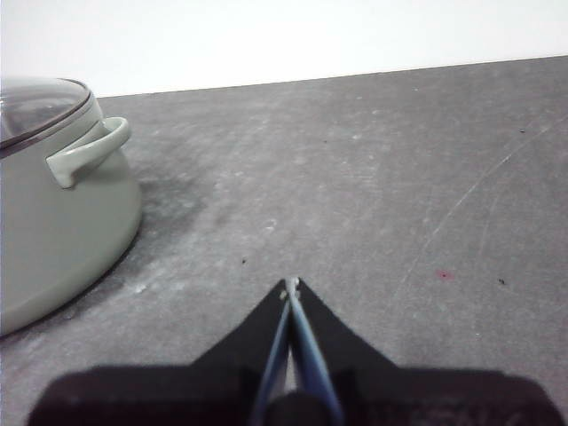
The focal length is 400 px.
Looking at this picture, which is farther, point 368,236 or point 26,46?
point 26,46

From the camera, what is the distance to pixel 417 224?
0.345 metres

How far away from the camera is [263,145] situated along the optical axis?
53.9 centimetres

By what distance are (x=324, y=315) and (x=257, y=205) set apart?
1.041 feet

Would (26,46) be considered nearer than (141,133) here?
No

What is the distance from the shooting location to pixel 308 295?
0.384 feet

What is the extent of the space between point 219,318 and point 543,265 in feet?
0.766

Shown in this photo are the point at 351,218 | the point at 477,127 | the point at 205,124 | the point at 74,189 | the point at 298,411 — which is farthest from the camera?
the point at 205,124

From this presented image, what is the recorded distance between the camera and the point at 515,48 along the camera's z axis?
25.80 inches

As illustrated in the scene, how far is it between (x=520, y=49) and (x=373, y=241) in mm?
529

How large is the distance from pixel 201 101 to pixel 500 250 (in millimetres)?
608

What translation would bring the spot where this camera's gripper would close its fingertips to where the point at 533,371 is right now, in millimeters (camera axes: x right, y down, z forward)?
(134, 62, 88)

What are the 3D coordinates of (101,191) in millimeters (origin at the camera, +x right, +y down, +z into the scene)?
(-149, -16, 317)

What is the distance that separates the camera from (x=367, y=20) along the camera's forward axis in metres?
0.687

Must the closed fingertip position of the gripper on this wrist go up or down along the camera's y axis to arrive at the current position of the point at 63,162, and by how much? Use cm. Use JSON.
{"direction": "up", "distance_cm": 6.0}

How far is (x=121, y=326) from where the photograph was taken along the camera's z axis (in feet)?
0.989

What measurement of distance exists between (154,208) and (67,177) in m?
0.162

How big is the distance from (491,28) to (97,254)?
666 mm

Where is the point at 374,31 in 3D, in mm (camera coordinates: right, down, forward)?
(145, -312, 694)

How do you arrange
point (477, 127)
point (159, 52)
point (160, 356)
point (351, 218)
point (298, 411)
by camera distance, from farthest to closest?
point (159, 52) > point (477, 127) > point (351, 218) > point (160, 356) > point (298, 411)

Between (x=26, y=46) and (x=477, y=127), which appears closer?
(x=477, y=127)

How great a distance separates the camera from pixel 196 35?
0.773 metres

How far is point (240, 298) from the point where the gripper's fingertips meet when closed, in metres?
0.181

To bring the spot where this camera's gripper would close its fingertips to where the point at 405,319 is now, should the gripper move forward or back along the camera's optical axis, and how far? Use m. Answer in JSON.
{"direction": "forward", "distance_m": 0.130}

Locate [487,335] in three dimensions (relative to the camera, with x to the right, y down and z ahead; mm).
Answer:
(119, 75, 244)

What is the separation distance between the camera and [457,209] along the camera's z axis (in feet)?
1.156

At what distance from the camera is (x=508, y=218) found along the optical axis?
33.1 centimetres
